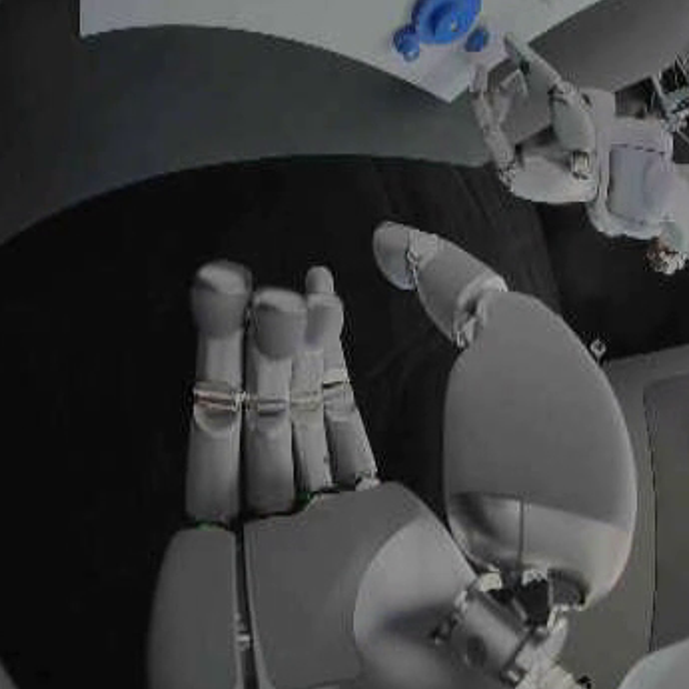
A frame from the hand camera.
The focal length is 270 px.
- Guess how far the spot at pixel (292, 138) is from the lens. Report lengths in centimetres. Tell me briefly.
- Somewhere near 27.4 cm.
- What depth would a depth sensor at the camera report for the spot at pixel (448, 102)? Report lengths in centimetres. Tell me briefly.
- That's 30.7 cm.
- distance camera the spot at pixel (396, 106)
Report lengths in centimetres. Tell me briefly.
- The camera is 28.6 cm from the spot at pixel (396, 106).
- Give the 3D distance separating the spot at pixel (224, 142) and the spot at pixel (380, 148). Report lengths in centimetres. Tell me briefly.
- It comes to 25.9 cm.
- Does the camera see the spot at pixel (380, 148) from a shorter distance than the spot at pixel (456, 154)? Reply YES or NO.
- YES.
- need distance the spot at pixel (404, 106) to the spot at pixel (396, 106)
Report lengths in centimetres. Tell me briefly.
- Approximately 1.5 cm.
